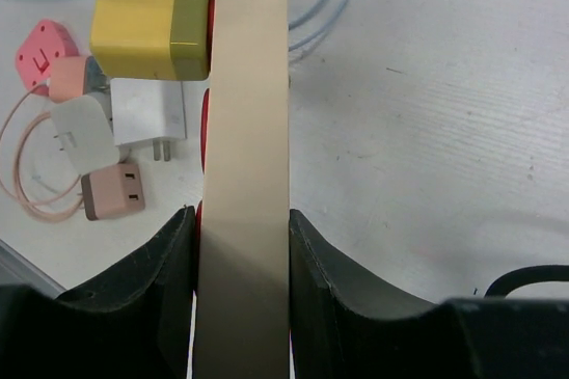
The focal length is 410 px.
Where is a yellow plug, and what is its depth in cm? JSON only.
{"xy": [150, 27], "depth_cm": 15.0}
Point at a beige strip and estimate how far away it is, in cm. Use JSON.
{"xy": [242, 336], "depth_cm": 11.9}
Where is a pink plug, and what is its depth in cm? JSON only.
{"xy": [48, 43], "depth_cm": 38.5}
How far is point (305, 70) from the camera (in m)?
0.285
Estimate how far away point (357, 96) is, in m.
0.268
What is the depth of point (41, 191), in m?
0.405
